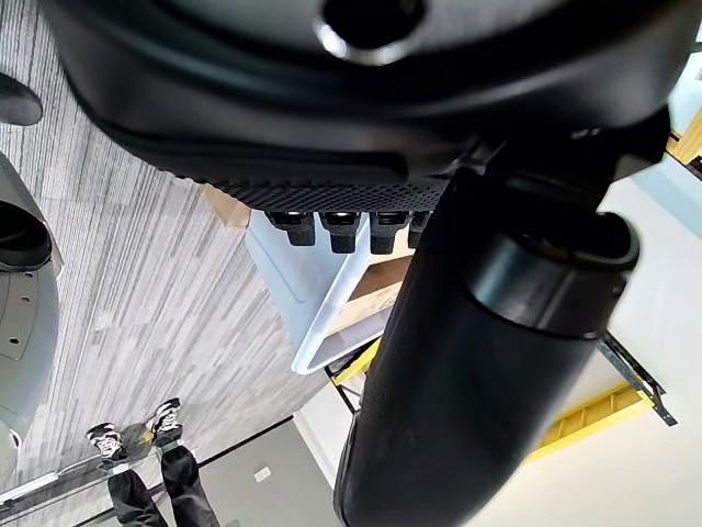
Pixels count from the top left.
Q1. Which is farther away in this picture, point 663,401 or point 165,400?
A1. point 663,401

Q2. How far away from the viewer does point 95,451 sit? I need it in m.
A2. approximately 1.507 m

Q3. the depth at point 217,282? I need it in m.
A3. approximately 1.078 m

